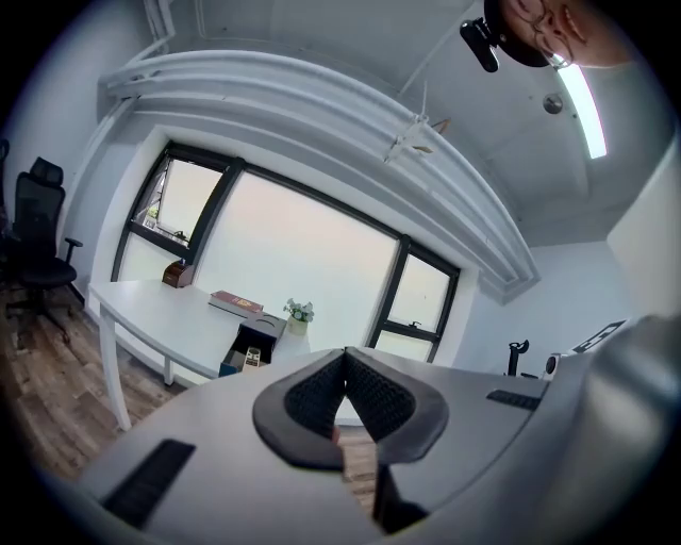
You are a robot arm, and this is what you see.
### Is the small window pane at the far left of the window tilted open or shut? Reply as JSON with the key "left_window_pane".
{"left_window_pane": "open"}

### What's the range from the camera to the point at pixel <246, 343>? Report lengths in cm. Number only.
50.1

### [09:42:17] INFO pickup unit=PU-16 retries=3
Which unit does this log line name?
PU-16

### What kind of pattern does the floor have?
Wood-grain planks

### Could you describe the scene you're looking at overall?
I'm looking at a bright room with white tables, a wide window, and large pale pipes running below the ceiling. A few items, including a small potted plant, sit on the table by the window, and a black office chair stands on the left. Part of the face of a person with glasses shows at the top right, and gripper jaws are in front of me.

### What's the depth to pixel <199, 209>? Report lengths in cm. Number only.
106.5

